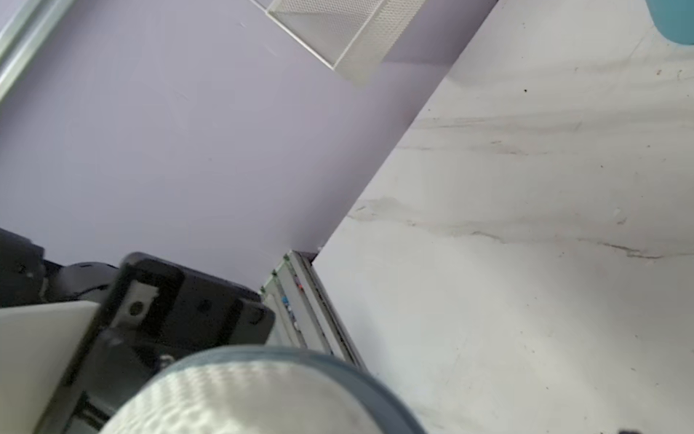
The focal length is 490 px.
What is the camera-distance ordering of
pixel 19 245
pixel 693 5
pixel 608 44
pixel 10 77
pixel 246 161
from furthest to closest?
pixel 246 161, pixel 10 77, pixel 608 44, pixel 693 5, pixel 19 245

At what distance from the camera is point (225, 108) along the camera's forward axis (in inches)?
25.94

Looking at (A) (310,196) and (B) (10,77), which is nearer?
(B) (10,77)

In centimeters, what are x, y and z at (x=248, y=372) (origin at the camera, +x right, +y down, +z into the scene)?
(-1.9, 3.0, 11.1)

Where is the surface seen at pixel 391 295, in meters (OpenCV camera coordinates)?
(0.058, 0.086, 0.593)

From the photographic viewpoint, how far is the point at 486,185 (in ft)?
1.780

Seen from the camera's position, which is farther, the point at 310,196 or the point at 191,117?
the point at 310,196

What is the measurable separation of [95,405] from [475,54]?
0.580m

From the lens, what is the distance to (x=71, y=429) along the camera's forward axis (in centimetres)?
21.3

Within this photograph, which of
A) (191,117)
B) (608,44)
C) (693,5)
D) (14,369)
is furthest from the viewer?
(191,117)

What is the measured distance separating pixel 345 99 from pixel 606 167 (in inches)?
15.13

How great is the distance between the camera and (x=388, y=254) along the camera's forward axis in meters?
0.626

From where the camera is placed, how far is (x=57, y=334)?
0.231 meters

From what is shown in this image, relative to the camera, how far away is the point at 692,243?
34.3cm

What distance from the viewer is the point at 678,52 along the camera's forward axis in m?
0.409

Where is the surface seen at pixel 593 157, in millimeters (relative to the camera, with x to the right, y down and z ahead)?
(244, -54, 443)

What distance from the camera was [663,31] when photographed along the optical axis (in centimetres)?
41.2

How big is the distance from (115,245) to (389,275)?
347mm

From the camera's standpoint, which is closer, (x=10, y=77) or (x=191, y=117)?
(x=10, y=77)

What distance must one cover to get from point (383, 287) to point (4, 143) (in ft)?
1.393

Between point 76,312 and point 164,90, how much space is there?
0.443 metres

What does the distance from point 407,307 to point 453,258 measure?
76 mm

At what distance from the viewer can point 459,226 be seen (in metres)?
0.551
